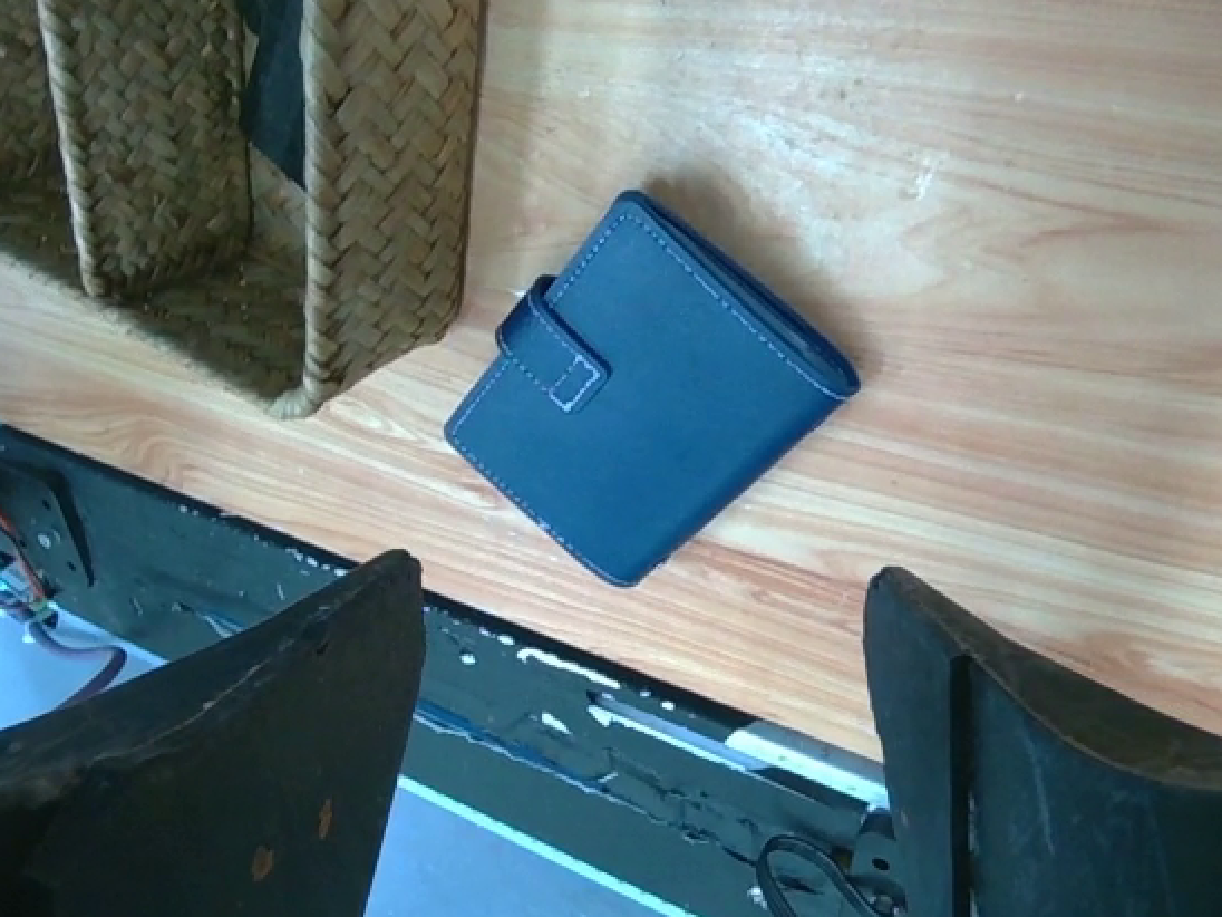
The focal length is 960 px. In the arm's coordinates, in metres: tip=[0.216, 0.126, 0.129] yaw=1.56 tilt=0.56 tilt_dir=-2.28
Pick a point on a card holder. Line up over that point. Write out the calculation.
Card holder: pixel (658, 380)
Spot straight below the gripper: (859, 317)
Offset right in the picture ≈ -0.047 m
Offset up in the picture ≈ -0.018 m
Picture right, in the arm's axes = (cos(yaw), sin(yaw)) = (cos(1.56), sin(1.56)) = (0.011, 1.000)
Picture up, in the arm's axes = (-sin(yaw), cos(yaw)) = (-1.000, 0.011)
Move = offset right * picture right + offset up * picture up = -0.047 * (0.011, 1.000) + (-0.018) * (-1.000, 0.011) = (0.017, -0.047) m
New position = tip + move = (0.216, 0.126) + (0.017, -0.047) = (0.233, 0.079) m
Distance to move = sqrt(0.017^2 + (-0.047)^2) = 0.050 m
Lined up already (within 0.02 m)? 0.050 >= 0.02, so no
